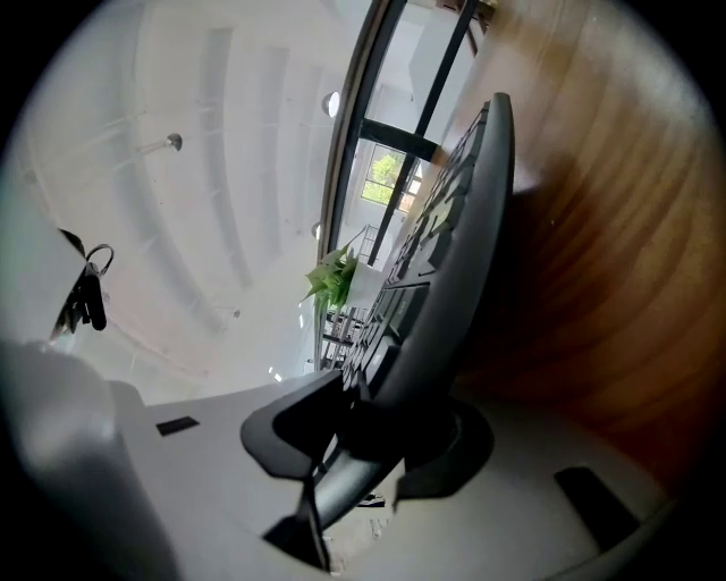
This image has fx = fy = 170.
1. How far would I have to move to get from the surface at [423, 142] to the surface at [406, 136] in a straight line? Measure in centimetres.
A string stretched from the surface at [423, 142] to the surface at [406, 136] would measure 5.0 cm.
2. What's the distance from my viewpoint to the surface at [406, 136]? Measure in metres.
Looking through the camera, the surface at [406, 136] is about 0.378 m away.
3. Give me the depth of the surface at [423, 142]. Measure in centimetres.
The surface at [423, 142] sits 37.9 cm from the camera.
